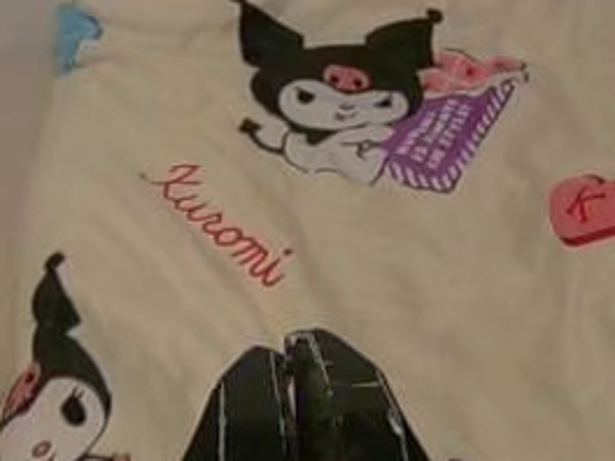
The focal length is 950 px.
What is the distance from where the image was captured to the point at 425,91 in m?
0.832

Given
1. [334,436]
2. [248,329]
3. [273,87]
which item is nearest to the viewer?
[334,436]

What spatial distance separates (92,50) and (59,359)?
1.253 ft

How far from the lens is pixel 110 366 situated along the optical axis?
0.586 metres

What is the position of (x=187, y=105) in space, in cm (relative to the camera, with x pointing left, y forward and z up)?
(10.2, 81.4, 10.4)

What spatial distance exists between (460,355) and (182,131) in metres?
0.302

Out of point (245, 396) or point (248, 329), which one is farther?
point (248, 329)

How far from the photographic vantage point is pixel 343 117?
0.814m

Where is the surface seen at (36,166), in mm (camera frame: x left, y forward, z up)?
(225, 788, 53)

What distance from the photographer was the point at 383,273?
0.679 m

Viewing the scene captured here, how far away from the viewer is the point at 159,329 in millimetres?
617

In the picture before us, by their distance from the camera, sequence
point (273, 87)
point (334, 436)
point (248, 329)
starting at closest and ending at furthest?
point (334, 436) < point (248, 329) < point (273, 87)

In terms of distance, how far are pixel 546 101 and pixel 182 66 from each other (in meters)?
0.309

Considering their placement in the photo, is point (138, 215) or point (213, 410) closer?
point (213, 410)

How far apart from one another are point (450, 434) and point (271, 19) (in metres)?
0.459

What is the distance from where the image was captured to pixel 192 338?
621 millimetres

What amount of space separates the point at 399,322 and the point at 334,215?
0.111 m

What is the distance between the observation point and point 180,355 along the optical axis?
2.002ft

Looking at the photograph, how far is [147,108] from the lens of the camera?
0.812 meters

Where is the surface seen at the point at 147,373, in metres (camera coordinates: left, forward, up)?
(0.100, 0.592, -0.089)

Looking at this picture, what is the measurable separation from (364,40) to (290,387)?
81.1cm

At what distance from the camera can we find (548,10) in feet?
2.860
